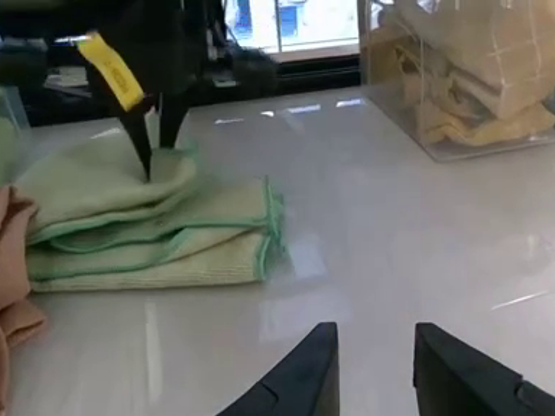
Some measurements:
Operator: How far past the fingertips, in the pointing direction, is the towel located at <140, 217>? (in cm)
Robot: approximately 21.4 centimetres
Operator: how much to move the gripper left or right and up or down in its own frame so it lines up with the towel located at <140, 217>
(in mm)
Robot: left: 145 millimetres, down: 29 millimetres
